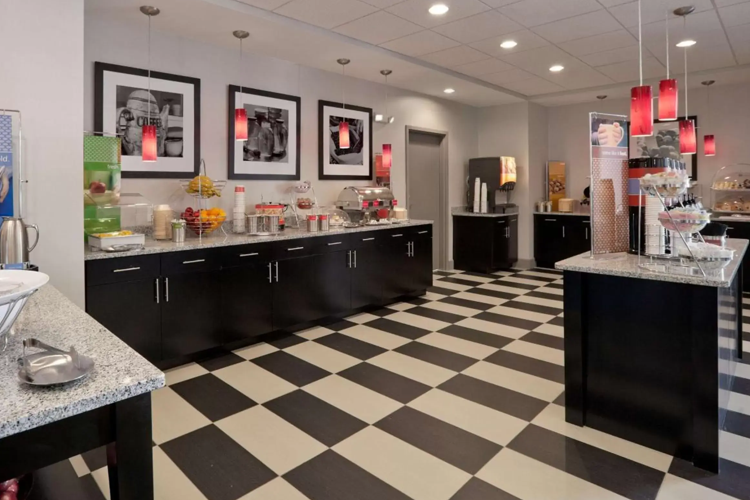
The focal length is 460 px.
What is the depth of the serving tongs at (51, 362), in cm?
108.4
